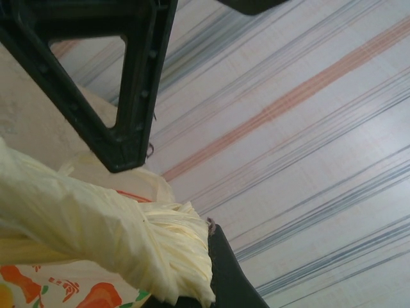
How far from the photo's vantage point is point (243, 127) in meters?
0.661

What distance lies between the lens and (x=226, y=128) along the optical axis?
679mm

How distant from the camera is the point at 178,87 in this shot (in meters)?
0.779

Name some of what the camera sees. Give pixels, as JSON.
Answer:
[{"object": "twisted bag handle", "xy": [97, 221]}]

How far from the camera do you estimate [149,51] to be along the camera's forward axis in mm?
96

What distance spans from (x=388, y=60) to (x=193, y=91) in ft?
1.591

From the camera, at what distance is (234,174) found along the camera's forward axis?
635 mm

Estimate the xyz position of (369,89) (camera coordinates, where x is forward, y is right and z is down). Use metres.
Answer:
(0.566, 0.377, -0.141)

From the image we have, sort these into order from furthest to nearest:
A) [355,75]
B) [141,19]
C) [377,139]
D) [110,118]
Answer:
1. [110,118]
2. [355,75]
3. [377,139]
4. [141,19]

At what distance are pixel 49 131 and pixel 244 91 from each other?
18.71 inches

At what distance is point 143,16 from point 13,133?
38.9cm

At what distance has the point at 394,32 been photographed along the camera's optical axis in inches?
22.81

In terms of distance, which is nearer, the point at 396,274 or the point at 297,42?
the point at 396,274

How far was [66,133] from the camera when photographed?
0.484 m

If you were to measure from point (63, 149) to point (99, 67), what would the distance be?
332mm

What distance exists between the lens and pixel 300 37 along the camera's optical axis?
2.190ft

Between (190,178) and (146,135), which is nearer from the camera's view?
(146,135)

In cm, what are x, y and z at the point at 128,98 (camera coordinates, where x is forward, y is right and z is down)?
(10.4, -3.1, -2.3)
